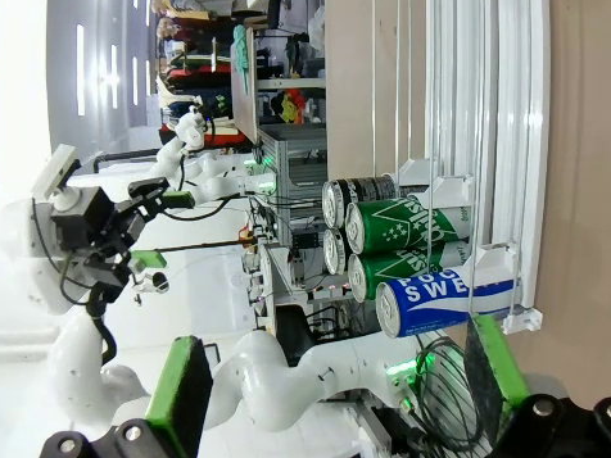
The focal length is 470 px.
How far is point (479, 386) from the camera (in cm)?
12.9
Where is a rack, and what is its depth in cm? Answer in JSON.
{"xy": [471, 94], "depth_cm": 47.8}
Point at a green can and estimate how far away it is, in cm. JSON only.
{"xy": [379, 225], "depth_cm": 45.5}
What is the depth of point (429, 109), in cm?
56.5
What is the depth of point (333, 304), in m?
3.501
